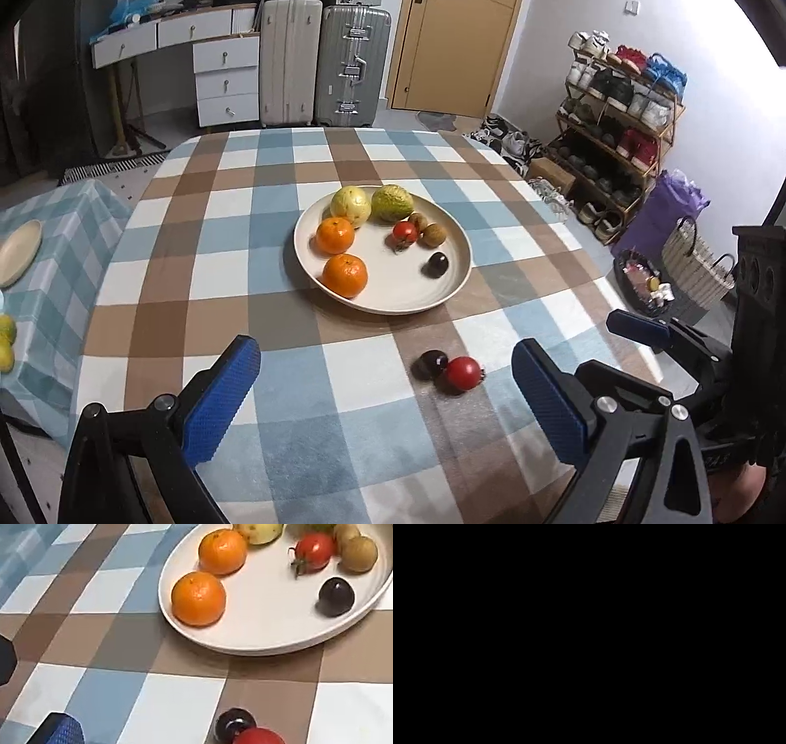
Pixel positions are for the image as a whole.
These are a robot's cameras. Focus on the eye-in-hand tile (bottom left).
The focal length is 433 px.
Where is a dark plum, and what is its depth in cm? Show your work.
Pixel: (234, 725)
Opposite edges: (215, 739), (248, 712)
Size in the image = sqrt((248 - 215)^2 + (739 - 712)^2) = 43 px
True size: about 2.6 cm
Depth = focal length * true size / size in the image = 433 * 2.6 / 43 = 26.2 cm
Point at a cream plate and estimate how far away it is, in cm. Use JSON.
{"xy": [277, 600], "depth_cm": 34.4}
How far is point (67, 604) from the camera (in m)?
0.43
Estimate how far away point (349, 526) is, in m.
0.35
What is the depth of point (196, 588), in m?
0.33
